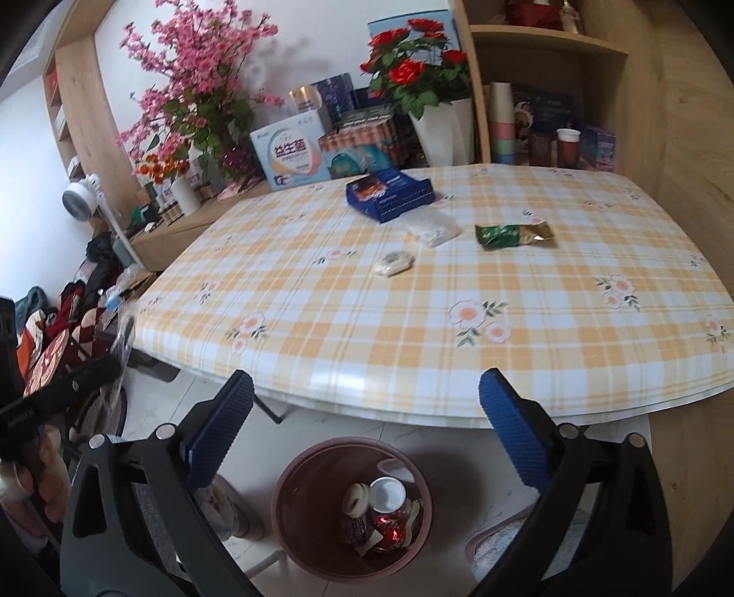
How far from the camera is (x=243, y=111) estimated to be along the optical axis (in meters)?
0.915

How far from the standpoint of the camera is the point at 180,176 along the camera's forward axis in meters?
1.026

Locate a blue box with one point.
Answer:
[390,193]

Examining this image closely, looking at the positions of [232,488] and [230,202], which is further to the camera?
[230,202]

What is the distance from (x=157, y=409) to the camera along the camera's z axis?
875 millimetres

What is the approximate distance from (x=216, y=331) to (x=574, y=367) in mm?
432

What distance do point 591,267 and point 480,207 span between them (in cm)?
21.8

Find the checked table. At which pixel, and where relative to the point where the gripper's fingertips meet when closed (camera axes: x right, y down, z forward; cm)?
[413, 322], offset (4.7, -0.8, 16.3)

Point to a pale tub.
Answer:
(496, 551)

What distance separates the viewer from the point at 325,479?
0.482m

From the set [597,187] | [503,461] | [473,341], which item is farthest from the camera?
[503,461]

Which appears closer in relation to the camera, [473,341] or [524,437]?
[524,437]

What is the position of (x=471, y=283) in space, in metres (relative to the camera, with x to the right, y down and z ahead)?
(0.120, -0.013, 0.314)

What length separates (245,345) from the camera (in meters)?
0.325

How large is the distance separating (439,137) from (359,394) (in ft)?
2.045

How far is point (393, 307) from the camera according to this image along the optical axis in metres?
0.316

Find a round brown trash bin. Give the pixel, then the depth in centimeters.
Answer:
(294, 487), 40.6 centimeters

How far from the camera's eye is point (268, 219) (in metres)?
0.631

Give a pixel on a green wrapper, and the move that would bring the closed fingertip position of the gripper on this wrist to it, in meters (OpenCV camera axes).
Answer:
(512, 234), offset (0.188, -0.114, 0.201)

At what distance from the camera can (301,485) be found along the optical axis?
424mm

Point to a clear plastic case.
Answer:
[434,228]

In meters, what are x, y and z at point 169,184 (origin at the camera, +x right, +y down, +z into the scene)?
(-1.165, -0.643, 1.272)

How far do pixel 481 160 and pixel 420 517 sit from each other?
856 millimetres
